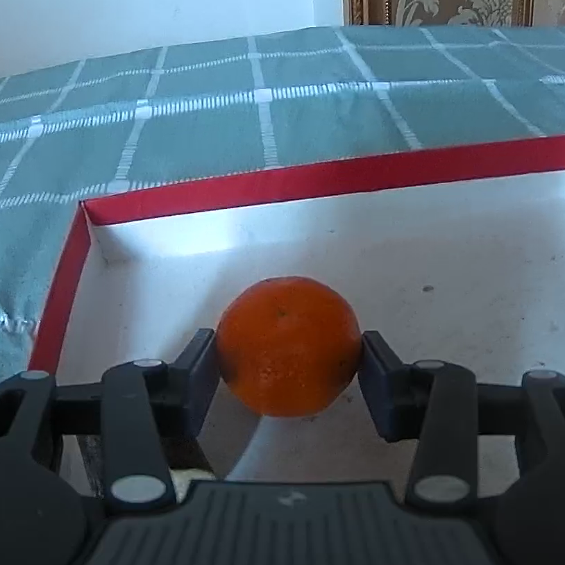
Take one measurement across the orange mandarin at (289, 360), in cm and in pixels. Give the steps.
Actual span: about 3.8 cm
Edge pixels: (289, 276), (289, 417)
Span in pixels = 417 - 276 = 141 px
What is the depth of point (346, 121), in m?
0.34
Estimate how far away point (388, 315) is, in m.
0.19
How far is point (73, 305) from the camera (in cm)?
18.3
